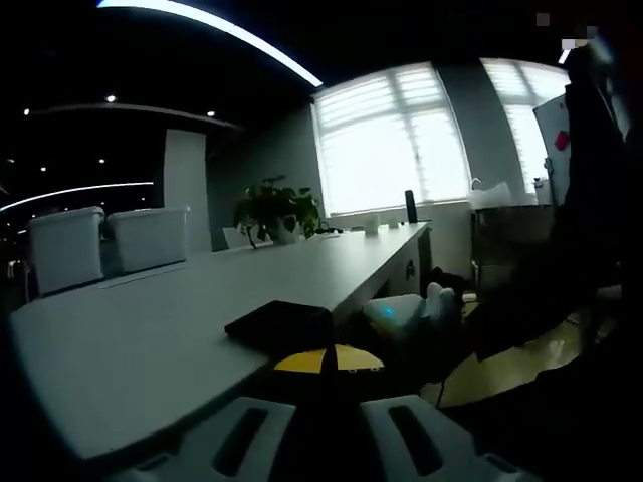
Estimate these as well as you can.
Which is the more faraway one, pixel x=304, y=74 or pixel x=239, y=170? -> Pixel x=239, y=170.
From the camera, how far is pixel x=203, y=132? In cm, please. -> 268 cm.
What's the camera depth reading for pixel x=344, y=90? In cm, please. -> 226 cm.
